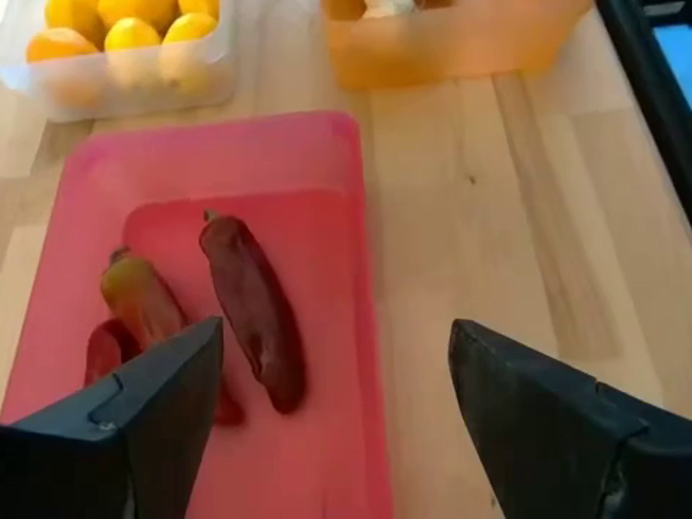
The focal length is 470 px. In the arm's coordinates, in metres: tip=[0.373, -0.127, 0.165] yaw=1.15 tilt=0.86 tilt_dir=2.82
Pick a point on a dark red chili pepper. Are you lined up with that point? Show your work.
Dark red chili pepper: at (248, 290)
Going straight down, the gripper lands at: (343, 449)
Gap right in the image ~ -0.050 m
Gap up in the image ~ 0.085 m
Image right, in the arm's axes = (cos(yaw), sin(yaw)) = (cos(1.15), sin(1.15)) = (0.408, 0.913)
Image up, in the arm's axes = (-sin(yaw), cos(yaw)) = (-0.913, 0.408)
Move = gap right * image right + gap up * image up = -0.050 * (0.408, 0.913) + 0.085 * (-0.913, 0.408) = (-0.098, -0.011) m
Goal = tip + move = (0.373, -0.127) + (-0.098, -0.011) = (0.275, -0.138) m
Distance to move = sqrt((-0.098)**2 + (-0.011)**2) = 0.099 m
Lined up (within 0.02 m)? 0.099 >= 0.02, so no
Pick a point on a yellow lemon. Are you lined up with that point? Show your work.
Yellow lemon: at (133, 35)
Going straight down, the gripper lands at: (343, 449)
Gap right in the image ~ -0.148 m
Gap up in the image ~ 0.307 m
Image right, in the arm's axes = (cos(yaw), sin(yaw)) = (cos(1.15), sin(1.15)) = (0.408, 0.913)
Image up, in the arm's axes = (-sin(yaw), cos(yaw)) = (-0.913, 0.408)
Move = gap right * image right + gap up * image up = -0.148 * (0.408, 0.913) + 0.307 * (-0.913, 0.408) = (-0.341, -0.010) m
Goal = tip + move = (0.373, -0.127) + (-0.341, -0.010) = (0.032, -0.137) m
Distance to move = sqrt((-0.341)**2 + (-0.010)**2) = 0.341 m
Lined up (within 0.02 m)? 0.341 >= 0.02, so no
